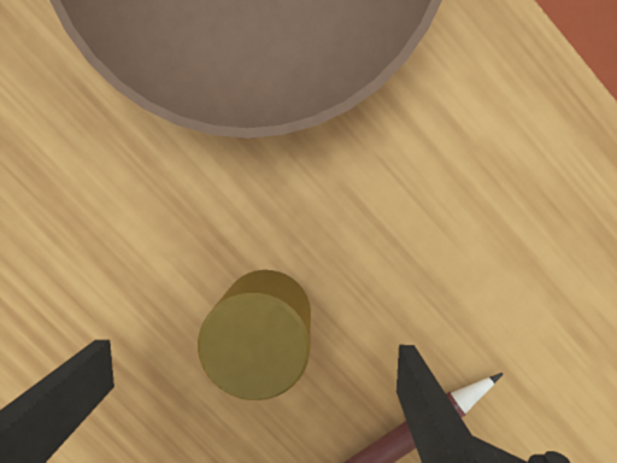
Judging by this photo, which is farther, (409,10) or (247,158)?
(247,158)

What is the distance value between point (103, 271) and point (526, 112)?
7.29 inches

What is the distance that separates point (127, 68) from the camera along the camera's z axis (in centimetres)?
12.4

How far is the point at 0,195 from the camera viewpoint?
6.12 inches

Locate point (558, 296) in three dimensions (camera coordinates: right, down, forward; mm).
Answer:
(105, 27, 157)

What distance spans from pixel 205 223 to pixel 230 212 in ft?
0.038

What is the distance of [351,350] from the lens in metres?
0.161

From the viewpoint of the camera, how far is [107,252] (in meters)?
0.158

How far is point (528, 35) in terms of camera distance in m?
0.145

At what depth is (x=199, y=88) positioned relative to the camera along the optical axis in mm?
136

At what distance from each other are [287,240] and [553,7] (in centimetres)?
120.0

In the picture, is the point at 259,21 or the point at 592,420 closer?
the point at 259,21

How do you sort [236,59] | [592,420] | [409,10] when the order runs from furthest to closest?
[592,420]
[236,59]
[409,10]

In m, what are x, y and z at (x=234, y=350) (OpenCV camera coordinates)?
(-0.025, 0.039, 0.124)

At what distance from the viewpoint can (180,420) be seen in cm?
16.7

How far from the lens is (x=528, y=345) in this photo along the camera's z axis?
16.0 centimetres

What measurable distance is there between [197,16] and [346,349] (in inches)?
5.74
